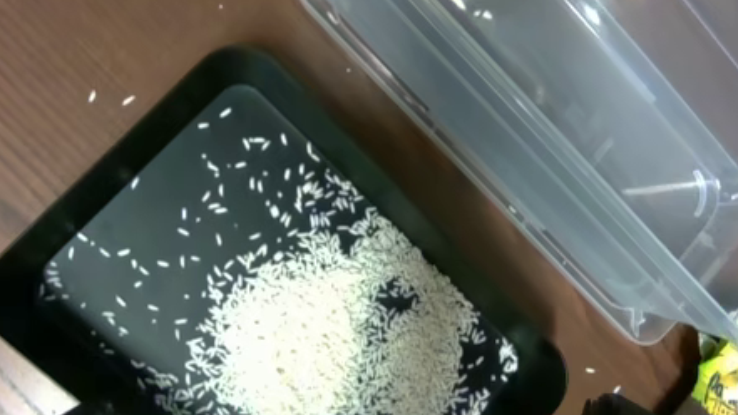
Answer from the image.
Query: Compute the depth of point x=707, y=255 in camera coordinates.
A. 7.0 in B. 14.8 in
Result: B
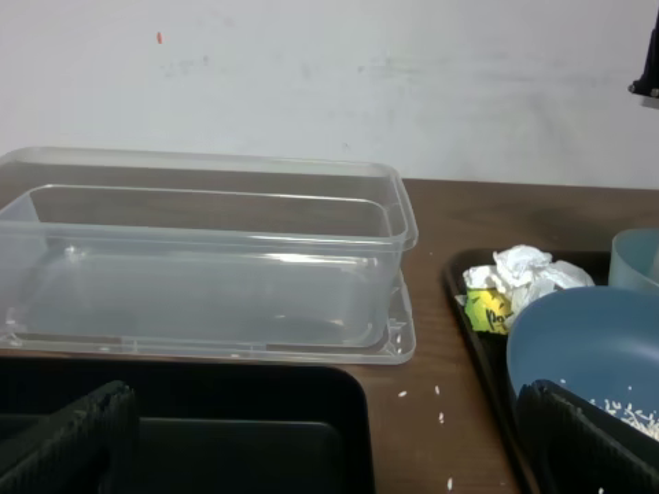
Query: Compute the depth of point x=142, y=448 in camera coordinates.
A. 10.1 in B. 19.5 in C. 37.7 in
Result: A
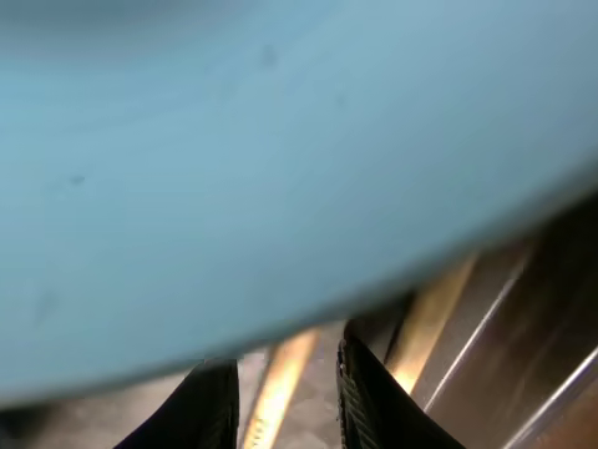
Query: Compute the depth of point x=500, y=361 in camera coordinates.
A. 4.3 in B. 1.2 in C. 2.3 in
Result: A
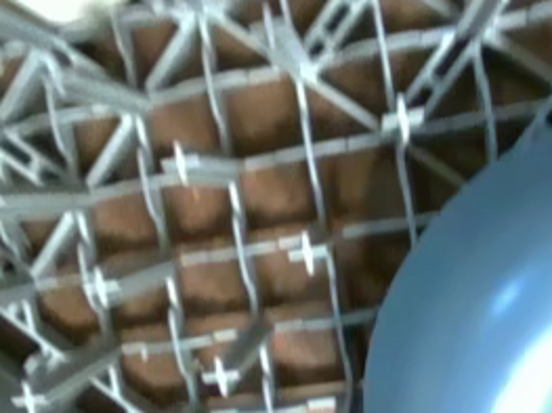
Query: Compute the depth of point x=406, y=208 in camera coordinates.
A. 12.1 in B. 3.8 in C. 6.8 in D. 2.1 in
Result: A
